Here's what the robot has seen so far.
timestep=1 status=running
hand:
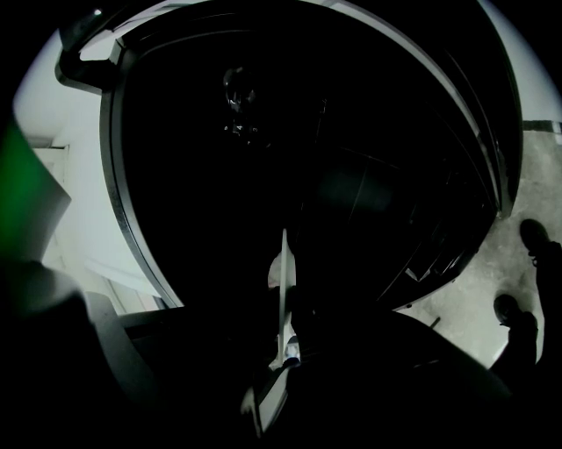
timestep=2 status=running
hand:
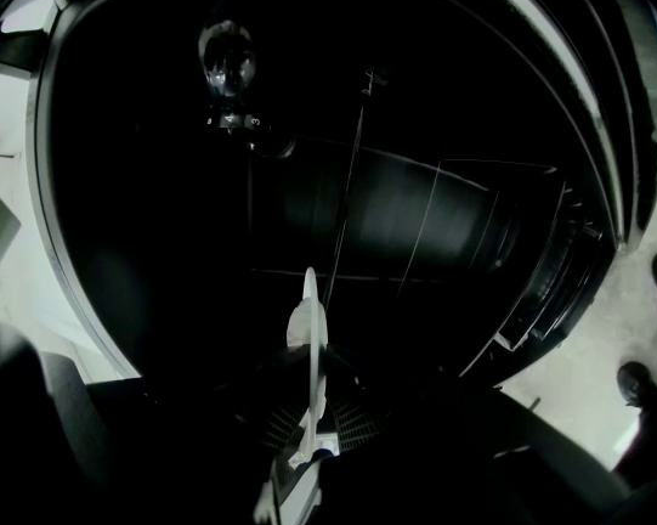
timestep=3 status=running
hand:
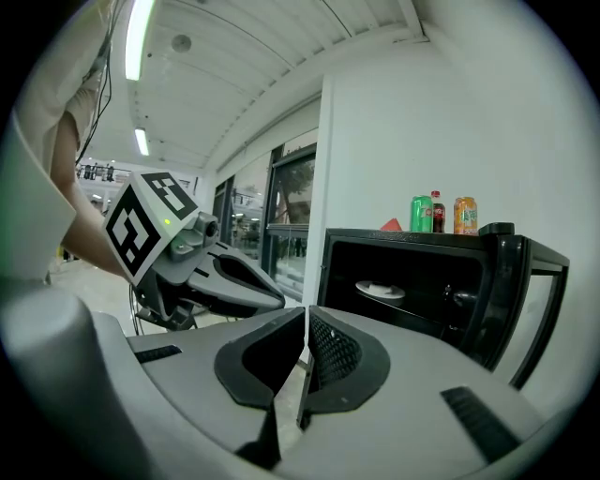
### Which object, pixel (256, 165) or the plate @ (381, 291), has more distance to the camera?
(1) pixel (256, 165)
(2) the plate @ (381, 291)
1

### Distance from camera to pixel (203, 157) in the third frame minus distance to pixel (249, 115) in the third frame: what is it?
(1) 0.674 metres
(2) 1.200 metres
2

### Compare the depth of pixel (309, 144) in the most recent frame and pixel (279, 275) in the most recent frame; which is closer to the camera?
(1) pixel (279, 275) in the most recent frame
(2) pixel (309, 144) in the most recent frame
2

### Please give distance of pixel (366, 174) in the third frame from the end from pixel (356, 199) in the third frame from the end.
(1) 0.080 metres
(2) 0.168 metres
1

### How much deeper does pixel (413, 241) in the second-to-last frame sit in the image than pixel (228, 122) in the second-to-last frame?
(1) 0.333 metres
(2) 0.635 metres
1

